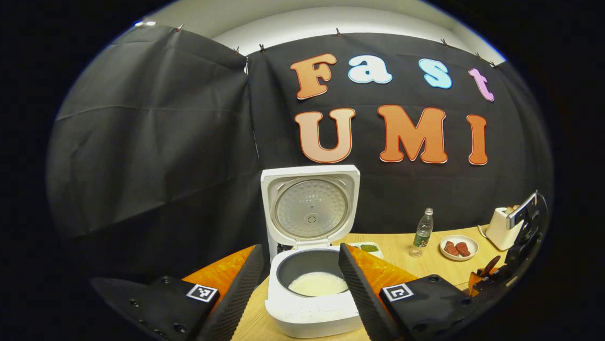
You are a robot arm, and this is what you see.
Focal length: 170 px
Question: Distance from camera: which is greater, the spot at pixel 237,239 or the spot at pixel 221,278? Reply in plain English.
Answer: Seen from the camera, of the spot at pixel 237,239 and the spot at pixel 221,278 the further one is the spot at pixel 237,239.

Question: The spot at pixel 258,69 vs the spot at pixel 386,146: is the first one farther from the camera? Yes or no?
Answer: Yes.

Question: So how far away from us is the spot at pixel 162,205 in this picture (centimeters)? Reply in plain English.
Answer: The camera is separated from the spot at pixel 162,205 by 46.5 centimetres.

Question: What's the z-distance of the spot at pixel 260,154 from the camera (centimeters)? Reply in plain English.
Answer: The distance from the camera to the spot at pixel 260,154 comes out to 104.2 centimetres.

